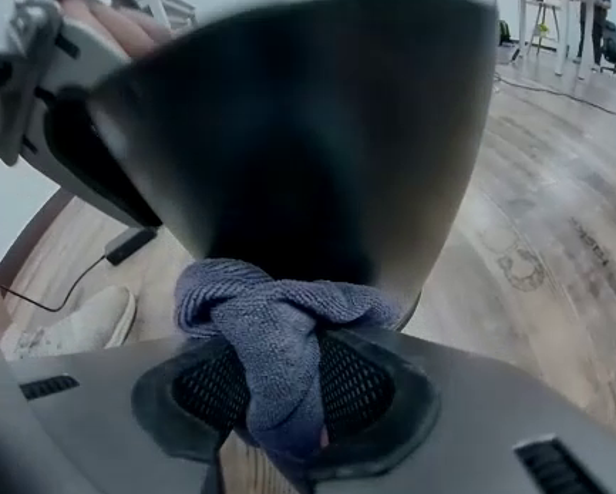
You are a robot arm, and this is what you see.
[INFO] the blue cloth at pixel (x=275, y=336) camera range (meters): 0.08
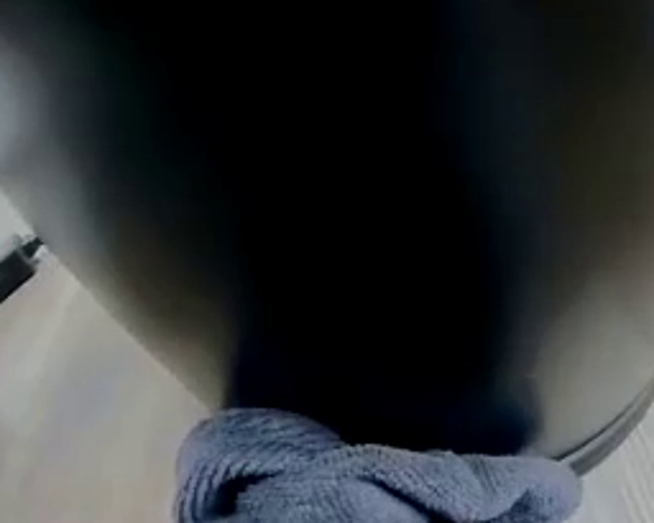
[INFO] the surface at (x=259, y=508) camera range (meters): 0.07
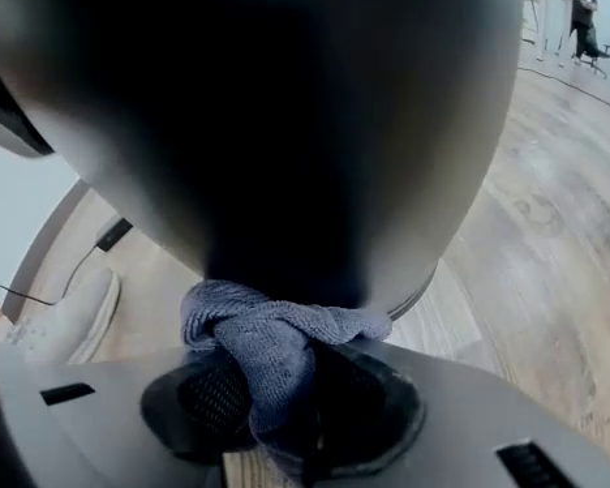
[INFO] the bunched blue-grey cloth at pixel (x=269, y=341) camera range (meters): 0.08
